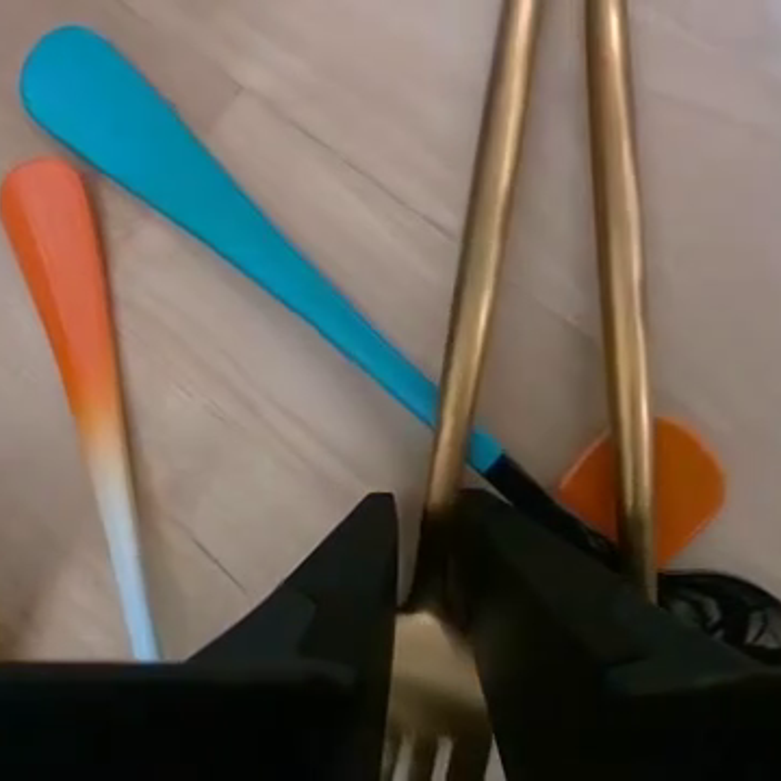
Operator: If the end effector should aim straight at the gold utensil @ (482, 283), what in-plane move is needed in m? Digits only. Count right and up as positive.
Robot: (0.009, 0.035)
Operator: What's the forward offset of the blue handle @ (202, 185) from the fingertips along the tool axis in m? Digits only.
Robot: 0.029
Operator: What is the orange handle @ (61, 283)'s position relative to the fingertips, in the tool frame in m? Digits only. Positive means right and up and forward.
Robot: (-0.063, 0.032, 0.027)
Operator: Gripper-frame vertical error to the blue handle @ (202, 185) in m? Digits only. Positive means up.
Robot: 0.048
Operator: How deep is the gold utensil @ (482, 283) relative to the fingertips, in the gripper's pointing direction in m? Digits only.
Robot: 0.011
